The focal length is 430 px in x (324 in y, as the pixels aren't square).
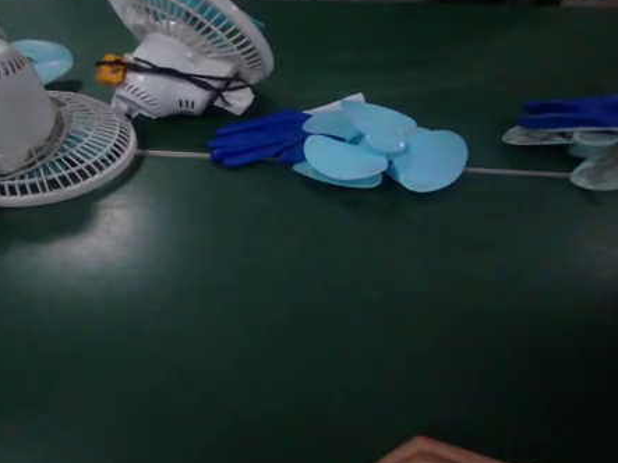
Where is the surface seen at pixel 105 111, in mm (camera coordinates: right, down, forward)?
(-233, -182, 466)

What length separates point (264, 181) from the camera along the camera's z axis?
0.469 m

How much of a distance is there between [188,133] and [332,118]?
17.1 cm

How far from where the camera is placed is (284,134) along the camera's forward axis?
1.655ft

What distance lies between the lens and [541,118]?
0.580 metres

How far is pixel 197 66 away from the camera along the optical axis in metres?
0.479

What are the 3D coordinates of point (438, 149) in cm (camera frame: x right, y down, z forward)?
(12.8, -11.2, 49.7)

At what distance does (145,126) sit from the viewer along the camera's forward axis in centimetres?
51.6

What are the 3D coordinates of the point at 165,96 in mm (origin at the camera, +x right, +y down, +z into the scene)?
(-169, -208, 490)

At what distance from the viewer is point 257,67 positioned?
52.0 cm

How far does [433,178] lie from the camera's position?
1.567 feet

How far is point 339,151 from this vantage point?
47.1 cm

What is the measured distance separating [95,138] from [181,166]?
0.097 m

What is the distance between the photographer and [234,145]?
1.599ft
